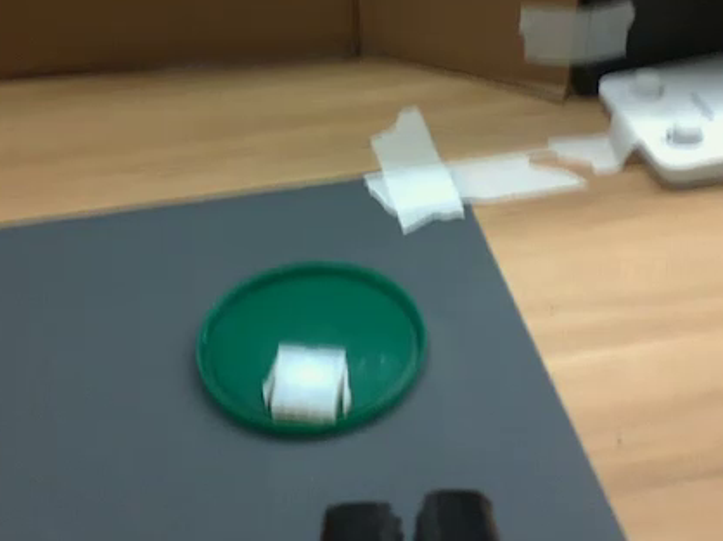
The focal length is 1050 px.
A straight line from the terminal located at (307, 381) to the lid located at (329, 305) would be 4.9 cm long.
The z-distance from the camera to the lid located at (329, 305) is 42.5 cm.
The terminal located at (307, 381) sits 38.2 cm from the camera.
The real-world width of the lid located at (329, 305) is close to 8.8 cm.
